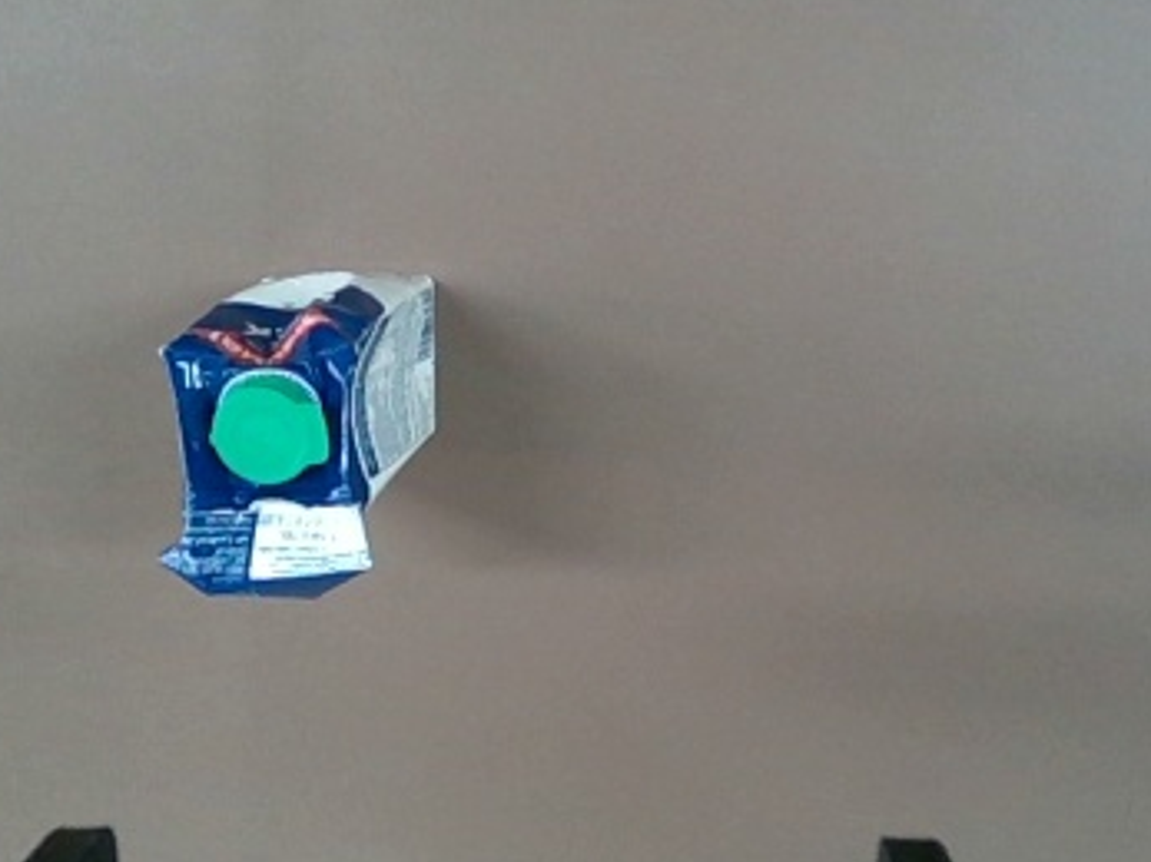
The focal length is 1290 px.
depth at the green cap	15 inches
